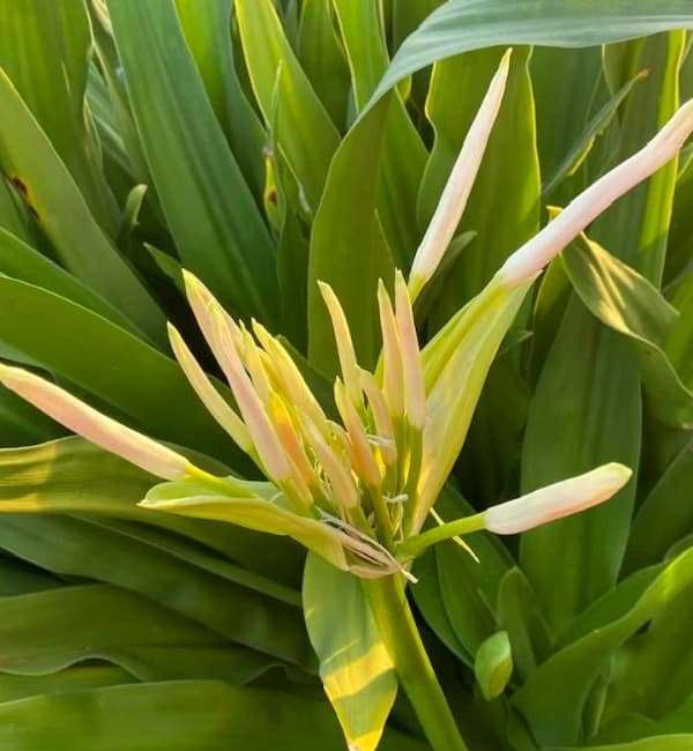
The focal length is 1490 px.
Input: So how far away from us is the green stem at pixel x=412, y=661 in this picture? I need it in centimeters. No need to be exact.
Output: 54cm.
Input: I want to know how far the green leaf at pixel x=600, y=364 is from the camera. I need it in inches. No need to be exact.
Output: 27in.
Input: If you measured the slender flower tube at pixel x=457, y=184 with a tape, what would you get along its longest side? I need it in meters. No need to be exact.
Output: 0.09m.
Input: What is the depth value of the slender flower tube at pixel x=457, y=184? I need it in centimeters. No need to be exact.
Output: 51cm.
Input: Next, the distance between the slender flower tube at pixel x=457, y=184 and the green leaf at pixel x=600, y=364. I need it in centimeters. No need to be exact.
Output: 21cm.
